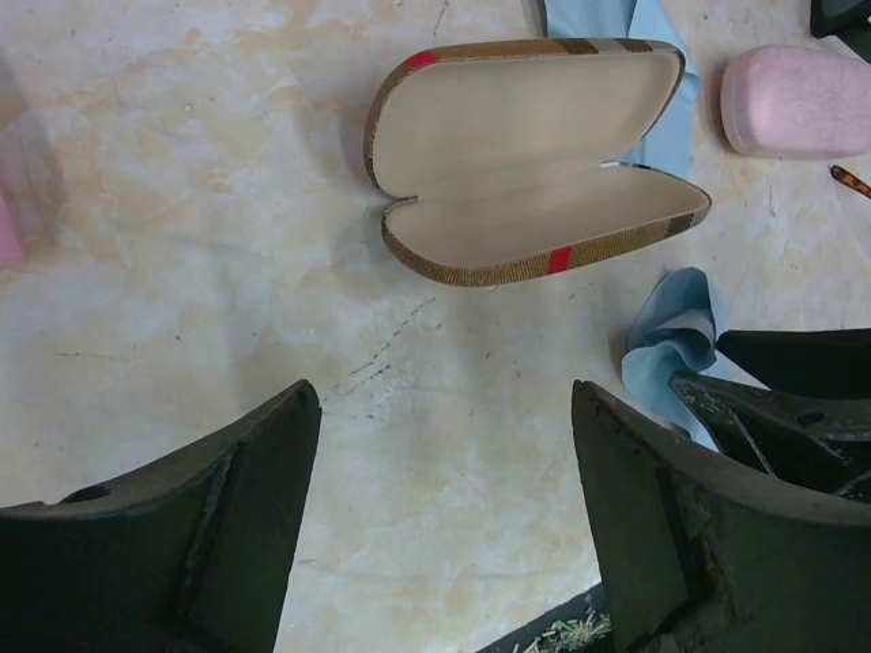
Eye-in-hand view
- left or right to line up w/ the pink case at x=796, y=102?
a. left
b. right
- b
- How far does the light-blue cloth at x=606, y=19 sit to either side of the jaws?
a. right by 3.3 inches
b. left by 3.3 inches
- a
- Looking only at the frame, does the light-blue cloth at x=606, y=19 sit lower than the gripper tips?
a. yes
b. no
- b
